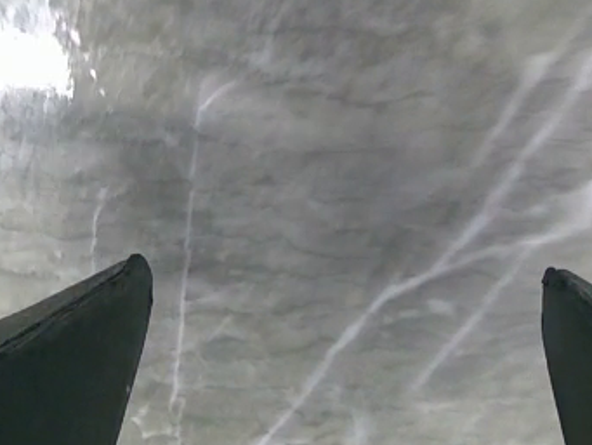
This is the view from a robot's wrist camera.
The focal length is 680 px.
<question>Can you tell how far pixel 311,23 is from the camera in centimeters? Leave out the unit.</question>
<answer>15.7</answer>
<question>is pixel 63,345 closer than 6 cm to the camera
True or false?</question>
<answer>False.</answer>
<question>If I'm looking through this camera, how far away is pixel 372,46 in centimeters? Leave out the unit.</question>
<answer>16.1</answer>
